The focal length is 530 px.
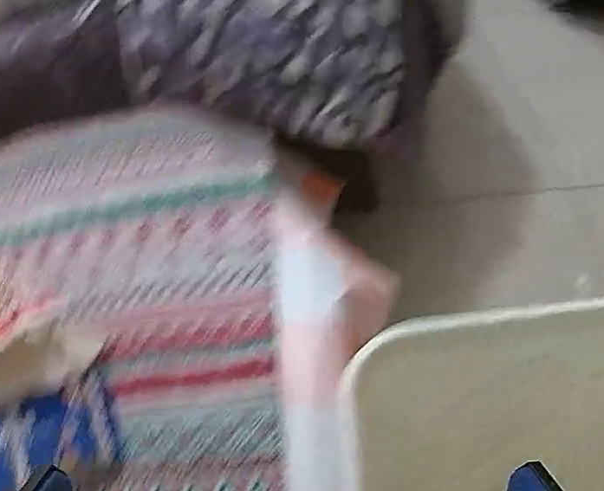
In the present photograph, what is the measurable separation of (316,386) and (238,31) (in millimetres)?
359

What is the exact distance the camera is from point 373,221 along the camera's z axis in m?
0.70

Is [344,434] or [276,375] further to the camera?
[276,375]

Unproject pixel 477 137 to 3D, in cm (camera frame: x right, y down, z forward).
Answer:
(26.9, -17.2, 78.4)

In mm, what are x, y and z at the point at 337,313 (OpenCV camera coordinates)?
(20, 39, 306)

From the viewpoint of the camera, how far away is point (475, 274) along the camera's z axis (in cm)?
61.8

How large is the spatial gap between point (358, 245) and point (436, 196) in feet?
0.44

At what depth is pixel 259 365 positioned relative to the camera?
28.5 cm

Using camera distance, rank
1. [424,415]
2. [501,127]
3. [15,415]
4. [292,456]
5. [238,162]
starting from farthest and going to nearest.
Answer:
[501,127], [238,162], [424,415], [15,415], [292,456]

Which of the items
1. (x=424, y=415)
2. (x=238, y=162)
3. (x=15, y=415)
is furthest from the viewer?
(x=238, y=162)

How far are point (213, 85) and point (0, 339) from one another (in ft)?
1.10

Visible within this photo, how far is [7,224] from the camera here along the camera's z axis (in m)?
0.41

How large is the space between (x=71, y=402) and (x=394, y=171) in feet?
1.93

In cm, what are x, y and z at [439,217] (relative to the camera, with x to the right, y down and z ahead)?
(18.0, -3.9, 68.8)

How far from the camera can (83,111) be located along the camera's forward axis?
0.53 meters

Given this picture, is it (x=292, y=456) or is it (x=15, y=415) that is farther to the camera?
(x=15, y=415)

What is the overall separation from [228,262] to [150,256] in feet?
0.20

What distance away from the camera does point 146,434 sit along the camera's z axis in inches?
10.59

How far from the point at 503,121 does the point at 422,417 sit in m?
0.62

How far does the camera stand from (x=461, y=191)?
2.339 ft

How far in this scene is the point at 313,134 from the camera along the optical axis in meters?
0.50

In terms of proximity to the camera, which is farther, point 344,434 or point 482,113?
point 482,113

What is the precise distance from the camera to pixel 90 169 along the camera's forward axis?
0.45 m
